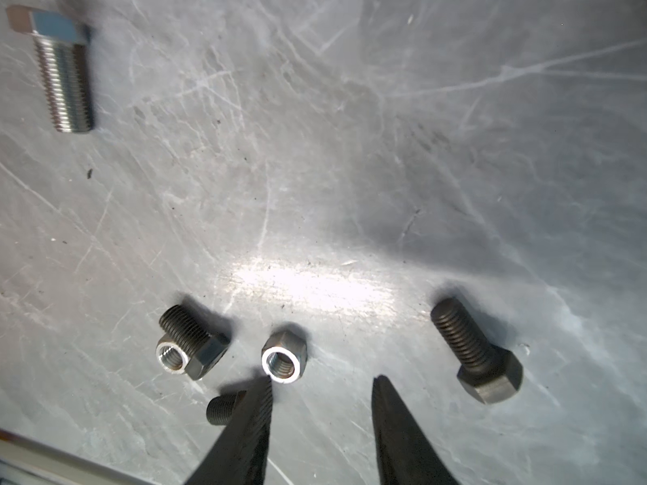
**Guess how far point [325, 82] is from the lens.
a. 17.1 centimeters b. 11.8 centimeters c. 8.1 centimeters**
b. 11.8 centimeters

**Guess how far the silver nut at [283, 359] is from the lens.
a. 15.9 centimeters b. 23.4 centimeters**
a. 15.9 centimeters

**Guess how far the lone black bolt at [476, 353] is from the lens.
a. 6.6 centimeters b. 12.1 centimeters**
b. 12.1 centimeters

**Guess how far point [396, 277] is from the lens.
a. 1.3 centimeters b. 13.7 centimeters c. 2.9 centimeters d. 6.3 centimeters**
b. 13.7 centimeters

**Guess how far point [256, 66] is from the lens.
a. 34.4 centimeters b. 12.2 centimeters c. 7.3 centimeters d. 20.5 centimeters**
b. 12.2 centimeters

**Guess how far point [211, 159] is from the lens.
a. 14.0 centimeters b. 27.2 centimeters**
a. 14.0 centimeters

